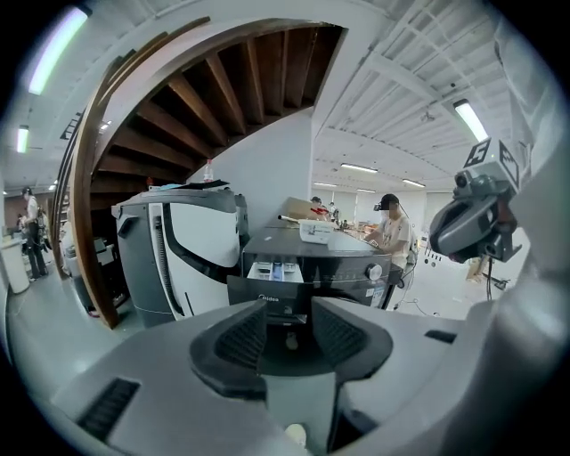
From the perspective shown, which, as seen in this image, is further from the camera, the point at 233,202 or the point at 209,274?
the point at 233,202

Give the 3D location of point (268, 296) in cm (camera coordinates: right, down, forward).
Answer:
(-4.3, 15.5, 29.2)

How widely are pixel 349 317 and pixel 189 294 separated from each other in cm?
73.8

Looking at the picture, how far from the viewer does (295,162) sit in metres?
1.759

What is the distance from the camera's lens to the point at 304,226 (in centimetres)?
59.2

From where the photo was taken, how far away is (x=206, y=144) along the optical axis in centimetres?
137.0

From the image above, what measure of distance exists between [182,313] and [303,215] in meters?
1.600

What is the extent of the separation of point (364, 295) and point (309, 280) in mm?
257

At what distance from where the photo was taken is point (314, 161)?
4.084 meters

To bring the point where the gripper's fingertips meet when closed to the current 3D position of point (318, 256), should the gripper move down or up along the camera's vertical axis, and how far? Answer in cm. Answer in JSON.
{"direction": "down", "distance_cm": 3.7}

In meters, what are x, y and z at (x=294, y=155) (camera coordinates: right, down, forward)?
(0.101, -1.040, 1.732)

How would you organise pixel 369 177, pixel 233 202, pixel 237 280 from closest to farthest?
pixel 237 280
pixel 233 202
pixel 369 177

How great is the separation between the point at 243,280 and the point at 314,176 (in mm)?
5013

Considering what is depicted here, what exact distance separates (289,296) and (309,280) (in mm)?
163

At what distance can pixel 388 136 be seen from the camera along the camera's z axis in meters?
1.972

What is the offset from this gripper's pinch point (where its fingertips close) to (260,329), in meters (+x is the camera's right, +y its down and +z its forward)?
(-0.031, 0.032, -0.012)

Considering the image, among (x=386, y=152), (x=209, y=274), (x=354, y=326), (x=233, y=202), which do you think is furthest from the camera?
(x=386, y=152)

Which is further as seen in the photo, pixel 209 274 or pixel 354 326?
pixel 209 274

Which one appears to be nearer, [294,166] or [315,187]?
[294,166]

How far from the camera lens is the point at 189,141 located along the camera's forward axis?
1.054 meters

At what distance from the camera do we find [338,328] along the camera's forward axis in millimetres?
73

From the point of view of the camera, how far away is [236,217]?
2.639ft

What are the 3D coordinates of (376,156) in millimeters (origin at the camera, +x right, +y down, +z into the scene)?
(2334, -1928, 2879)

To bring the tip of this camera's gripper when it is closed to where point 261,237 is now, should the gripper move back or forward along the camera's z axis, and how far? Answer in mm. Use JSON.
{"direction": "forward", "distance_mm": 535}

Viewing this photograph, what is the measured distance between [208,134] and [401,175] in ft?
18.157

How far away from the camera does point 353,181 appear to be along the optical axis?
183.46 inches

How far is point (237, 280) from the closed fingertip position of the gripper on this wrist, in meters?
0.231
